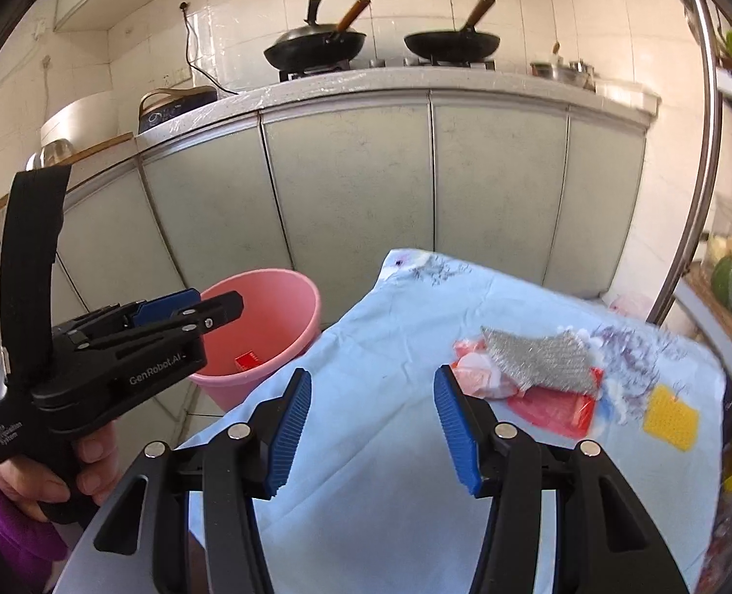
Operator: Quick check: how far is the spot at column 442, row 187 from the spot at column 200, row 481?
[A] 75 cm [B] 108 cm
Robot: [A] 75 cm
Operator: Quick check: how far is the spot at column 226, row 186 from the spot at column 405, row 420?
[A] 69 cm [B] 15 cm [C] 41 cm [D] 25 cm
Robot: [A] 69 cm
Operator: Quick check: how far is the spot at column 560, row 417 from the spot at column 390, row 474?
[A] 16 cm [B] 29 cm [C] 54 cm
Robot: [A] 16 cm
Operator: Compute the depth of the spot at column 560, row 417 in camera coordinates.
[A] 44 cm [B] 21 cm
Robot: [B] 21 cm
